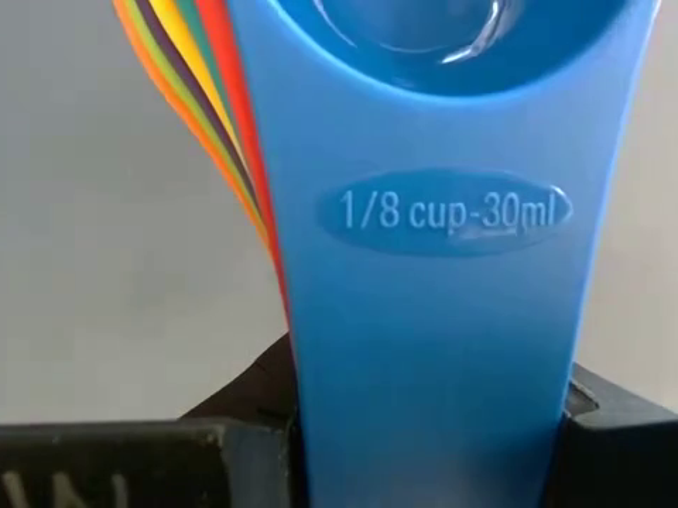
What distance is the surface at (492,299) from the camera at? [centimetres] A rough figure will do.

6 cm or so.

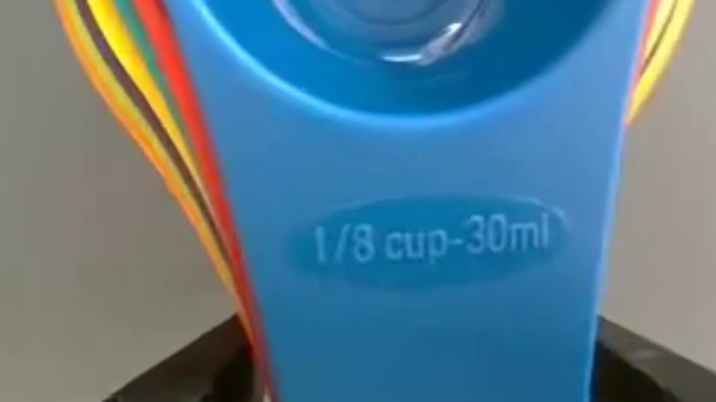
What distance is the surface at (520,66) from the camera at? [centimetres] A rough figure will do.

7 cm or so.

